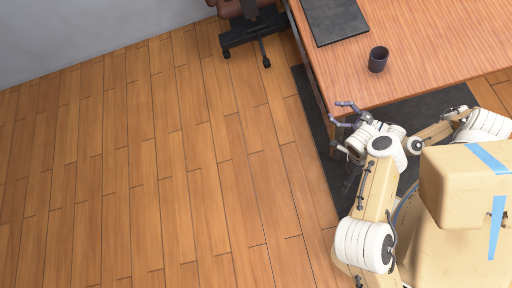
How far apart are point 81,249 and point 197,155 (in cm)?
109.2

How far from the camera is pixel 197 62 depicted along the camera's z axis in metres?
2.559

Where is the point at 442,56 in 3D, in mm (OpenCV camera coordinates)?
(818, -384, 1279)

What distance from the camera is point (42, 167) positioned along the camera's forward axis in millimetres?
2522

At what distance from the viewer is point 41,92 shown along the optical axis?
9.421 feet

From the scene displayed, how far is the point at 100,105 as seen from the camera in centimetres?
263.3

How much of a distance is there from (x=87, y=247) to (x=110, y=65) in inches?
64.99

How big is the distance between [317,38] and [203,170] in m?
1.233

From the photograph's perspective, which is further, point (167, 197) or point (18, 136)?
point (18, 136)

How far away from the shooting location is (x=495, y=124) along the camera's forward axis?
757 mm

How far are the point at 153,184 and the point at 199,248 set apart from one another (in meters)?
0.617

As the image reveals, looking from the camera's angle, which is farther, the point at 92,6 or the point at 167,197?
the point at 92,6

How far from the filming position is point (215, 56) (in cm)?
253.8

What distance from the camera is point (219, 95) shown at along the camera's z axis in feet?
7.802

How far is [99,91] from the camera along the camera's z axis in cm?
269.9

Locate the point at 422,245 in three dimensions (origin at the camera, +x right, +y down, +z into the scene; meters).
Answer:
(0.383, 0.233, 0.671)

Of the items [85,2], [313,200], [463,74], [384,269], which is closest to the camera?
[384,269]

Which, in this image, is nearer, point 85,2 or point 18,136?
point 85,2

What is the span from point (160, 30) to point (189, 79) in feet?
2.171

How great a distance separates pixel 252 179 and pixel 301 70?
0.931 metres

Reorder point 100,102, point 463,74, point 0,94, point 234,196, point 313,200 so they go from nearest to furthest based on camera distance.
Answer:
point 463,74 → point 313,200 → point 234,196 → point 100,102 → point 0,94

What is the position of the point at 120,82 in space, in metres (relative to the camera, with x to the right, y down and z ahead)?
(-1.245, -0.565, 2.680)

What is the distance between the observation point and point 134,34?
273.7 centimetres
